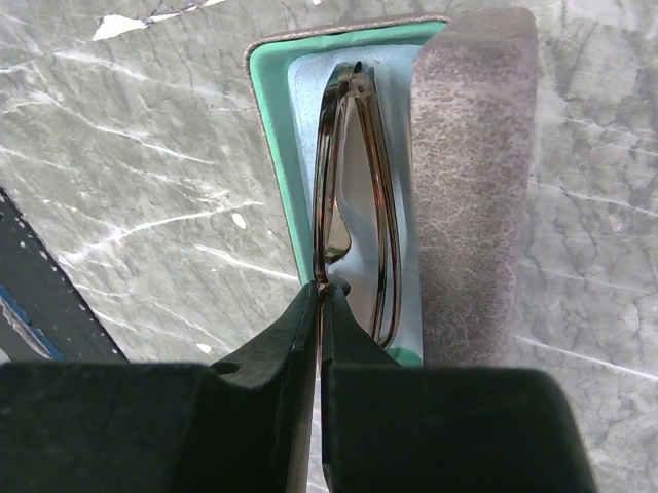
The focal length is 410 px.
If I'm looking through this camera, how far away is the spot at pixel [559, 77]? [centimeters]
12.3 centimeters

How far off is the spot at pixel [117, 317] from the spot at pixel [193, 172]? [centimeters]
13.5 centimeters

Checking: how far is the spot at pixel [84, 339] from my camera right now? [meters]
0.279 meters

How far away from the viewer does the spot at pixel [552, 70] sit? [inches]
4.8 inches

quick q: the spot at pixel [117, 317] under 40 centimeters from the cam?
yes

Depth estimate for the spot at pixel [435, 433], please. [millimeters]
30 millimeters

